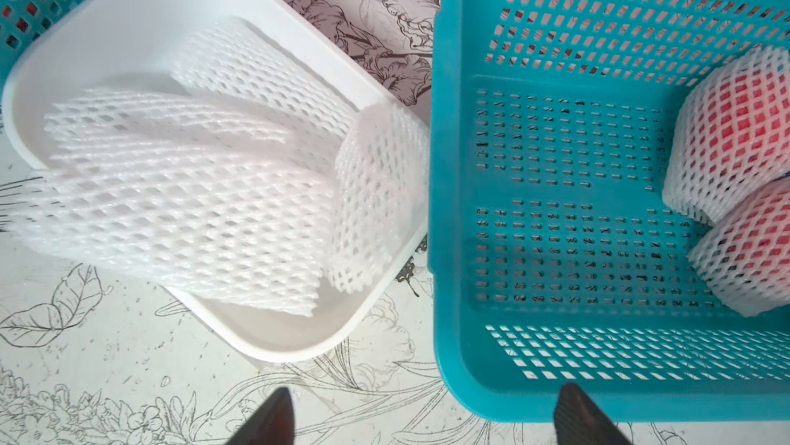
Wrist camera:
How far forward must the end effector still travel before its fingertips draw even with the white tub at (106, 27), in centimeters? Around 18.3 centimeters forward.
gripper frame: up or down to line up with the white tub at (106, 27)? Move the gripper up.
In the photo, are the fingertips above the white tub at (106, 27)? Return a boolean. False.
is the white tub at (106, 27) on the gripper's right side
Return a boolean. False
